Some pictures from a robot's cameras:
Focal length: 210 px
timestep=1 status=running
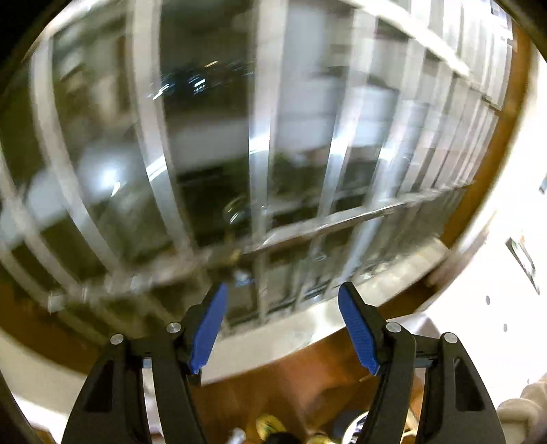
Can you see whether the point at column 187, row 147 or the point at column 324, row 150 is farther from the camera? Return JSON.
{"estimate": "point at column 324, row 150"}
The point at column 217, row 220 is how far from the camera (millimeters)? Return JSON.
{"estimate_mm": 296}
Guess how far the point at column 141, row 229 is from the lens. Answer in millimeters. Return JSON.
{"estimate_mm": 249}
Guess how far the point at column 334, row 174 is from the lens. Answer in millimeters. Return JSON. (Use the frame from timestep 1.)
{"estimate_mm": 324}
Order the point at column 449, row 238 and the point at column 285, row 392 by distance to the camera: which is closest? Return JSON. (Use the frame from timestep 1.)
{"estimate": "point at column 285, row 392"}
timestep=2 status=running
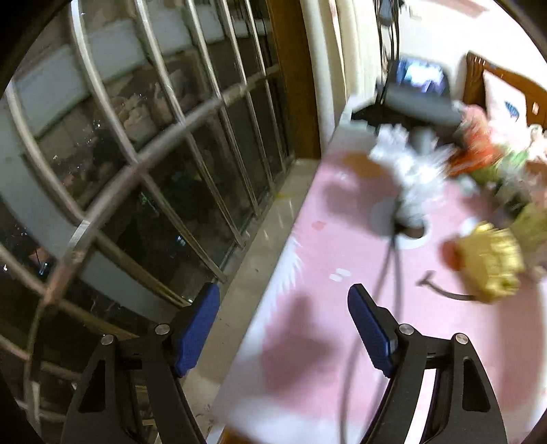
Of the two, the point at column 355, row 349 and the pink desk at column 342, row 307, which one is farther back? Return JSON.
{"estimate": "pink desk at column 342, row 307"}
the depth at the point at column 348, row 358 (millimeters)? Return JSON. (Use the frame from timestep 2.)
{"estimate_mm": 132}
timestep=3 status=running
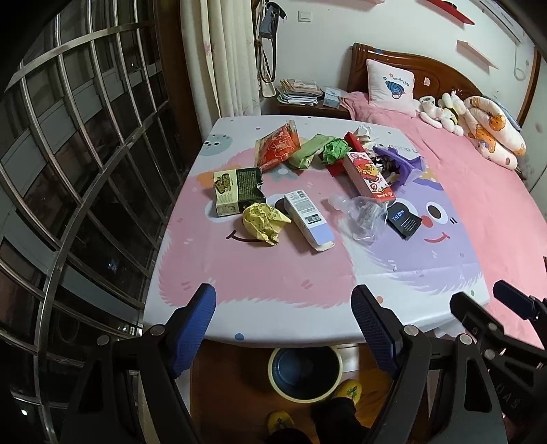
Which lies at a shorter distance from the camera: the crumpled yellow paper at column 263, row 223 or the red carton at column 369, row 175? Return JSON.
{"estimate": "crumpled yellow paper"}
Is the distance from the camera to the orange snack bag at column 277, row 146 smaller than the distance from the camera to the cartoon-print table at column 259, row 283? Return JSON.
{"estimate": false}
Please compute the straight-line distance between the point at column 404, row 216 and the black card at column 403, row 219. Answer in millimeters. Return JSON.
{"estimate_mm": 9}
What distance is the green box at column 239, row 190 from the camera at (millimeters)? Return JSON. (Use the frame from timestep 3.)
{"estimate_mm": 386}
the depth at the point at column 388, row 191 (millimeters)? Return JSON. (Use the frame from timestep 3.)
{"estimate_mm": 372}
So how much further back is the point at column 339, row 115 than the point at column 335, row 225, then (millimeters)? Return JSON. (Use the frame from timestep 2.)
{"estimate_mm": 403}
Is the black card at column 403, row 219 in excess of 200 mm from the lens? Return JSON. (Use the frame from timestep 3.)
{"estimate": true}
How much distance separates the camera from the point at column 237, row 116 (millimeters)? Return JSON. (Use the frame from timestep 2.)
{"estimate_mm": 439}
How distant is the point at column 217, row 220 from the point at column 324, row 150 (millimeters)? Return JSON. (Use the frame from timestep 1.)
{"estimate_mm": 187}
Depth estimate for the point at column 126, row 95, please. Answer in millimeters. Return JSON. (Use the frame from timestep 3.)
{"estimate_mm": 417}
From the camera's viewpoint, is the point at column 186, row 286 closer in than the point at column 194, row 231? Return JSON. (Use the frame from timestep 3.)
{"estimate": true}
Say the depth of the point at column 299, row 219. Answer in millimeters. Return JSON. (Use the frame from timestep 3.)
{"estimate_mm": 336}
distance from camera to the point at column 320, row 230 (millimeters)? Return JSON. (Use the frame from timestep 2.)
{"estimate_mm": 208}
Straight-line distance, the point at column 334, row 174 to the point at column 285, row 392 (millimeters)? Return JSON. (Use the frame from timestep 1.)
{"estimate_mm": 844}
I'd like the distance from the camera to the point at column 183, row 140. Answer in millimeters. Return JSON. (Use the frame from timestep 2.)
{"estimate_mm": 317}
